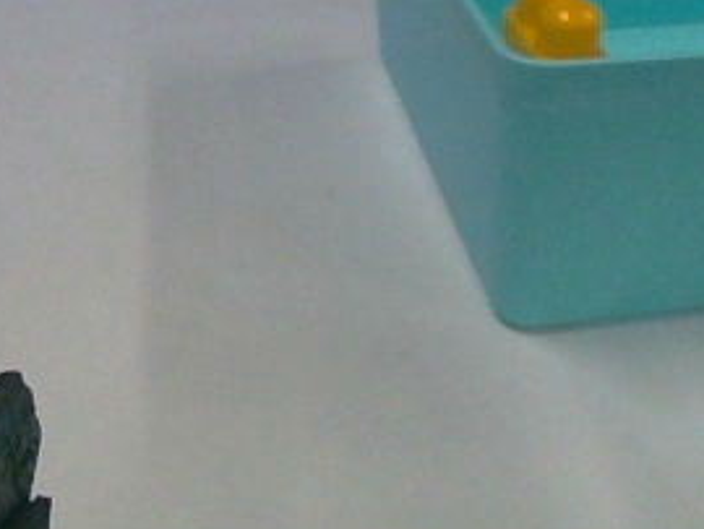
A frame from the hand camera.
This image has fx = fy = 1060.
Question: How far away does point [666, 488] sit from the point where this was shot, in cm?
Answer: Somewhere near 29.4 cm.

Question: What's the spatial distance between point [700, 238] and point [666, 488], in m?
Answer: 0.080 m

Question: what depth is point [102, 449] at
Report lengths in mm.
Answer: Roughly 308 mm from the viewpoint.

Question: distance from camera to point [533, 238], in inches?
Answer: 12.5 in or so.

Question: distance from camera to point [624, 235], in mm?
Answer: I'd estimate 323 mm.

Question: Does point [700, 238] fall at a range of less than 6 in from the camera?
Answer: No

